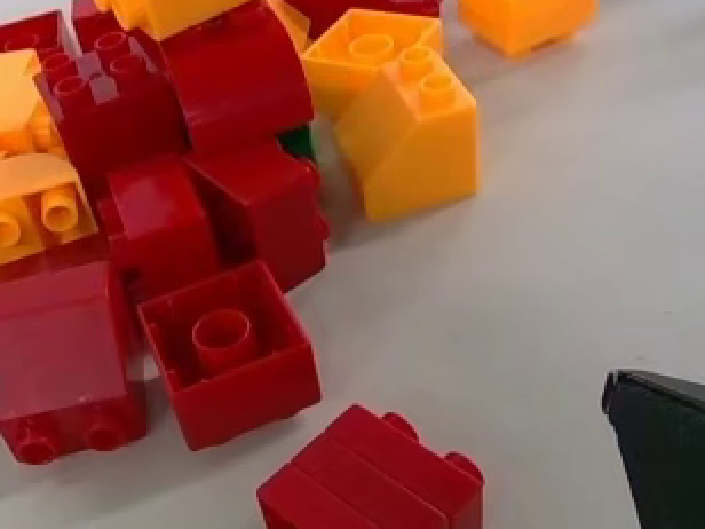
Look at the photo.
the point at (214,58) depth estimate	22 centimeters
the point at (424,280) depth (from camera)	22 centimeters
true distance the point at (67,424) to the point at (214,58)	9 centimeters
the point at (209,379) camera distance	19 centimeters
